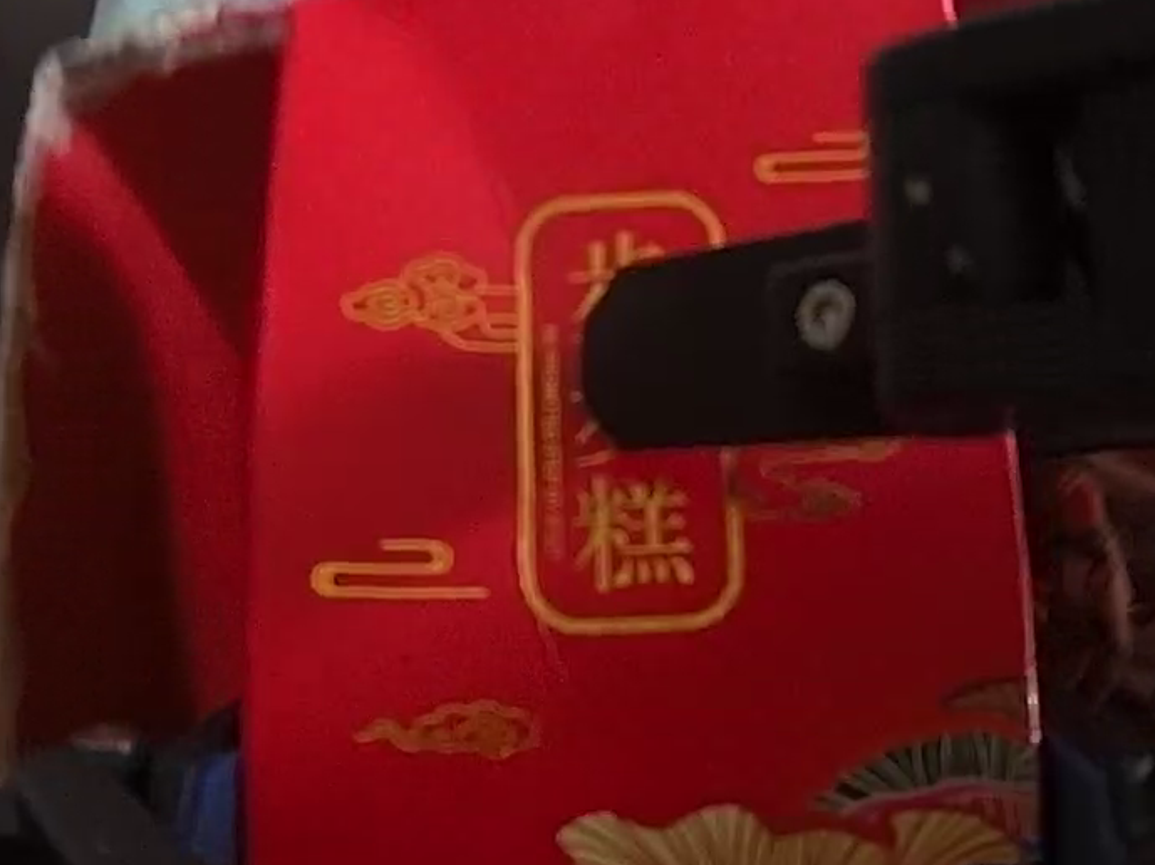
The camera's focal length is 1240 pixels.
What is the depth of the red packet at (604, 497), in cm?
12.3
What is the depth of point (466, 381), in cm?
12.2
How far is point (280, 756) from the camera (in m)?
0.112
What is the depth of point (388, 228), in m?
0.127
